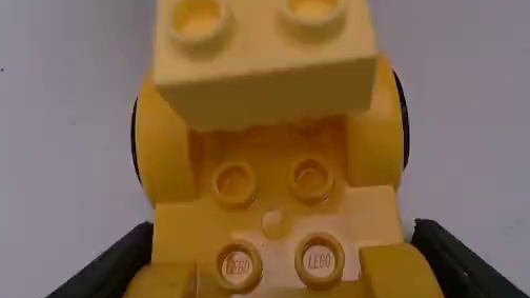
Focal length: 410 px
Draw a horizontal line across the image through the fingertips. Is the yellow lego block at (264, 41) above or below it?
above
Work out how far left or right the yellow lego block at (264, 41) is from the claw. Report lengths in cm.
0.4 left
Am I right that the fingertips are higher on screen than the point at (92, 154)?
no
